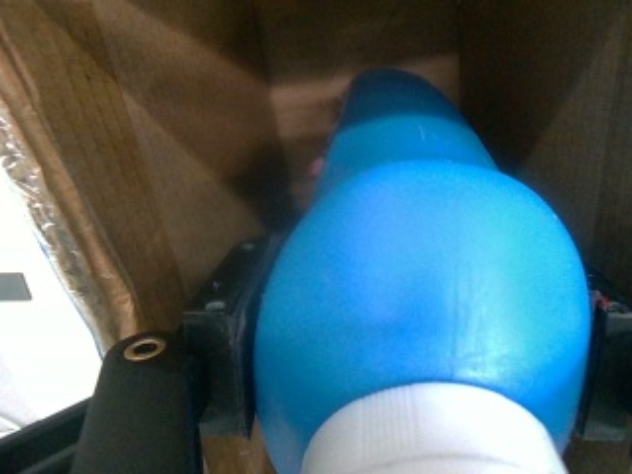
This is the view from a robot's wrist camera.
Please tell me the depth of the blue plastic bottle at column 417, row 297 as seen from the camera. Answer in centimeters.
6.0 centimetres.
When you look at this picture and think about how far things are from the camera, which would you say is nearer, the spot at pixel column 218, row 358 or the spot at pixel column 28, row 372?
The spot at pixel column 218, row 358.
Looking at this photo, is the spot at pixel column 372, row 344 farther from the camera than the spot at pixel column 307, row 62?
No.
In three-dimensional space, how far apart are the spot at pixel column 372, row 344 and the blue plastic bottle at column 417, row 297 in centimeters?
0.9 centimetres.
